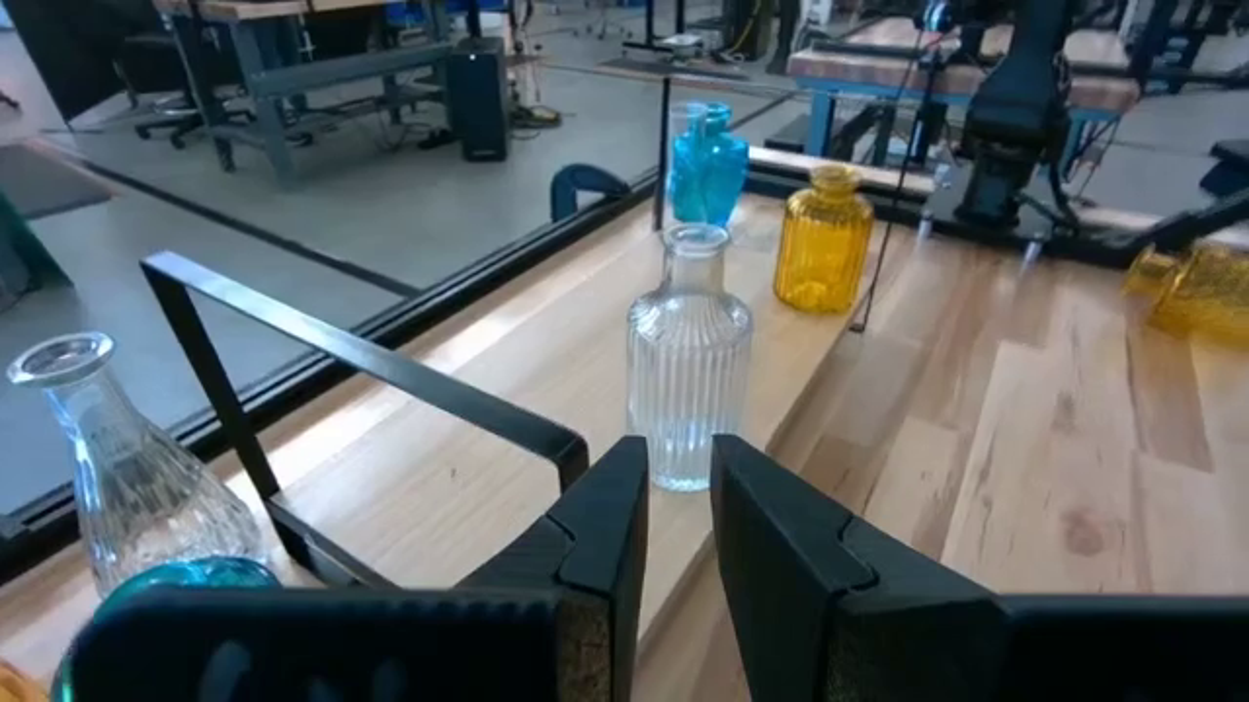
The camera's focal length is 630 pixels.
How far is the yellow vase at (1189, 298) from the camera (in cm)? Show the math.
True size ≈ 7.4 cm
Edge pixels: (1183, 332), (1200, 242)
Size in pixels = √((1200 - 1183)² + (332 - 242)²) = 92 px
Depth = focal length · true size / size in pixels = 630 · 7.4 / 92 = 50.7 cm
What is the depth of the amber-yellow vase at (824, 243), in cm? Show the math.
True size ≈ 10.3 cm
Edge pixels: (813, 310), (838, 166)
Size in pixels = √((838 - 813)² + (310 - 166)²) = 146 px
Depth = focal length · true size / size in pixels = 630 · 10.3 / 146 = 44.4 cm
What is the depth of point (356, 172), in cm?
350.4
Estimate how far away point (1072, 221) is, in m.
0.66
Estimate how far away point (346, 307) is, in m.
2.29
